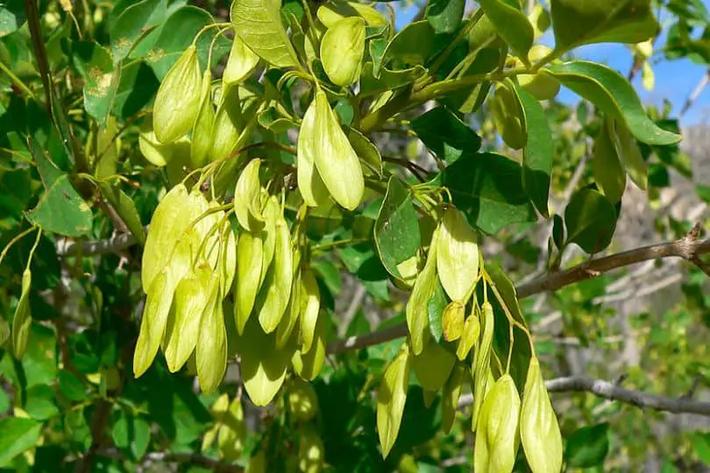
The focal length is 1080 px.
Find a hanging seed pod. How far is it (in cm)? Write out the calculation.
Position in the image: (159, 305)
Opposite edges: (135, 375), (189, 233)
Span in pixels = √((189 − 135)² + (375 − 233)²) = 152 px
True span ≈ 2.7 cm
Depth = focal length × true span / span in pixels = 1080 × 2.7 / 152 = 19.2 cm
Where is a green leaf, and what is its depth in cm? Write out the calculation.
Position in the image: (612, 97)
Opposite edges: (556, 64), (673, 143)
Span in pixels = √((673 − 556)² + (143 − 64)²) = 141 px
True span ≈ 2.5 cm
Depth = focal length × true span / span in pixels = 1080 × 2.5 / 141 = 19.1 cm
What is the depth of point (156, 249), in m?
0.205
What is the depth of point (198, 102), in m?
0.216
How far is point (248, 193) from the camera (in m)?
0.200
